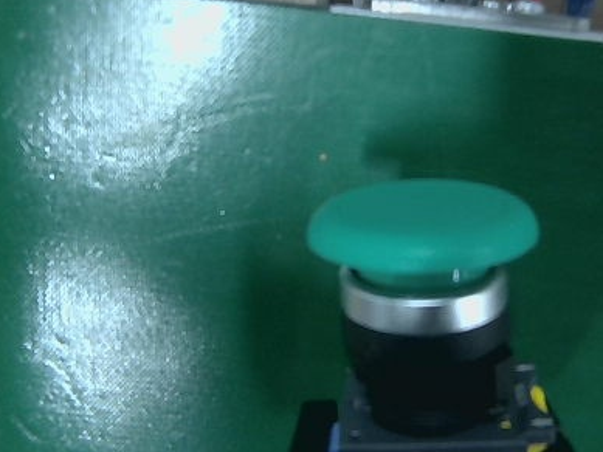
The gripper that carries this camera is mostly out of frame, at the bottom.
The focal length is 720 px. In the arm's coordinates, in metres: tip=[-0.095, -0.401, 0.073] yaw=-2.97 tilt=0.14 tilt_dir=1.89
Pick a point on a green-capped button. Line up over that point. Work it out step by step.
Green-capped button: at (414, 234)
Where the gripper would land: (421, 441)
Gap right in the image ~ -0.003 m
Gap up in the image ~ 0.055 m
Image right, in the arm's axes = (cos(yaw), sin(yaw)) = (cos(-2.97), sin(-2.97)) = (-0.985, -0.171)
Image up, in the arm's axes = (-sin(yaw), cos(yaw)) = (0.171, -0.985)
Move = gap right * image right + gap up * image up = -0.003 * (-0.985, -0.171) + 0.055 * (0.171, -0.985) = (0.012, -0.054) m
Goal = tip + move = (-0.095, -0.401) + (0.012, -0.054) = (-0.083, -0.455) m
Distance to move = sqrt(0.012**2 + (-0.054)**2) = 0.055 m
Lined up before moving (within 0.02 m)? 0.055 >= 0.02, so no
